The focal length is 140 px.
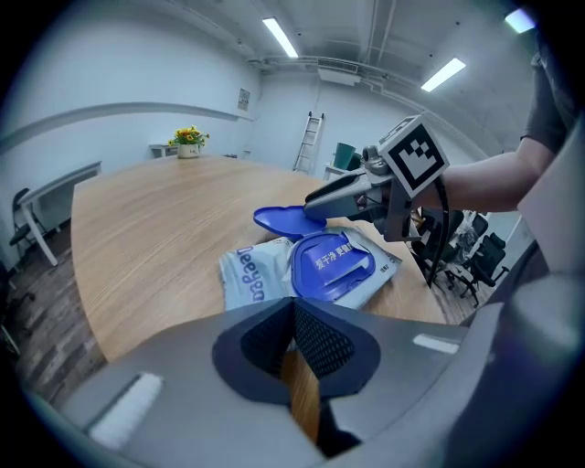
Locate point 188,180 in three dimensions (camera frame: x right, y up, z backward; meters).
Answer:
(-0.286, 0.139, -0.319)

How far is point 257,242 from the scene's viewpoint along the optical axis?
0.578ft

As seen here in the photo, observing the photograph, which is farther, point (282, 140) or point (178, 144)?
point (282, 140)

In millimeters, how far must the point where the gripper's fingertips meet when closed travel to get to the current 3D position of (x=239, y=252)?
69

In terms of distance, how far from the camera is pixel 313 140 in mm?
3261

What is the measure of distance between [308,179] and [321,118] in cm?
361.3

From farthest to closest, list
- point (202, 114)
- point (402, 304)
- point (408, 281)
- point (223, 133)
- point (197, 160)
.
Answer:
point (223, 133) > point (202, 114) > point (197, 160) > point (408, 281) > point (402, 304)

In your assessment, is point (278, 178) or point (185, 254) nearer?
point (185, 254)

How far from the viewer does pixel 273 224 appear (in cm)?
17.3

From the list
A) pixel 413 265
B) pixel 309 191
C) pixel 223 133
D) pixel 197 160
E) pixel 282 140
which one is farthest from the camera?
pixel 282 140

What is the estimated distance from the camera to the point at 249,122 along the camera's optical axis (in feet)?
10.974

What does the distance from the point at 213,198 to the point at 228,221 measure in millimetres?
95

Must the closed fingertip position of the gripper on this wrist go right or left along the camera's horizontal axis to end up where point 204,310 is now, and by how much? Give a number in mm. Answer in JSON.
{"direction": "left", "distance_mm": 79}

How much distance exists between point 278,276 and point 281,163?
13.718 ft

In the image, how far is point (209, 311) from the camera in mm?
93

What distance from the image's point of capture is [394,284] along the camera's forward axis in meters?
0.156

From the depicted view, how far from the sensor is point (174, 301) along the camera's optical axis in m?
0.089

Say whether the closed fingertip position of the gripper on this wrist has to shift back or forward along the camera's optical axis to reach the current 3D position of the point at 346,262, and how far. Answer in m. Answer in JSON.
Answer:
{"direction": "forward", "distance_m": 0.025}

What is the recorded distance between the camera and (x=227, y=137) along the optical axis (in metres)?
2.947

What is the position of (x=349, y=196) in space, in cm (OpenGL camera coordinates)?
(7.1, 4.1, -15.9)

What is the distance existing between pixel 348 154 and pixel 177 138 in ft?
5.059

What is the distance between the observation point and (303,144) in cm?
337.3

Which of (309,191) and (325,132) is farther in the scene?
(325,132)

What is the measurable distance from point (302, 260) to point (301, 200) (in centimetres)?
23.3

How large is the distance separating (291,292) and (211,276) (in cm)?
7.9

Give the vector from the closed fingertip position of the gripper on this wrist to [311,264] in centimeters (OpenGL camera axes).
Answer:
(1.0, 2.1, -1.6)

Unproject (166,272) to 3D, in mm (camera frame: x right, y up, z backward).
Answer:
(-125, -43, -106)
